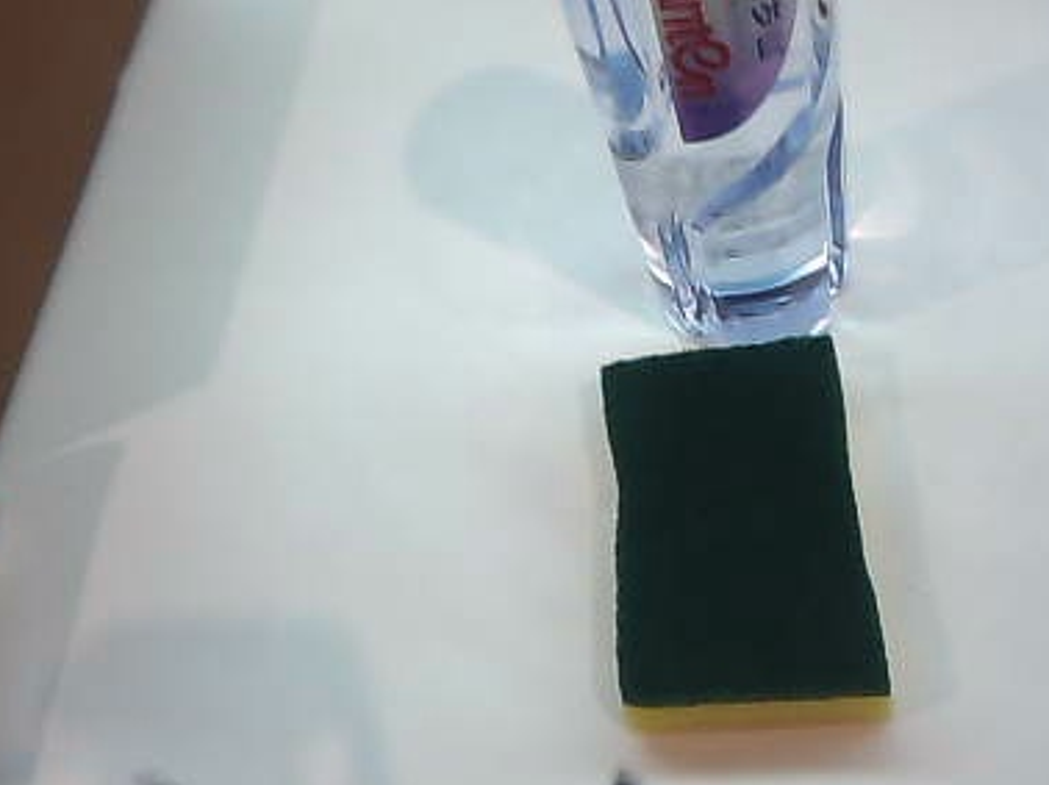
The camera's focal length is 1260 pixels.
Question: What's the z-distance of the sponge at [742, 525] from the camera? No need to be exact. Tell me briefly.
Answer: About 34cm.

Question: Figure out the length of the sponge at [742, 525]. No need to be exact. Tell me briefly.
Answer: 10cm.

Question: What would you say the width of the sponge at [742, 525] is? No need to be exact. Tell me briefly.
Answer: Close to 7cm.

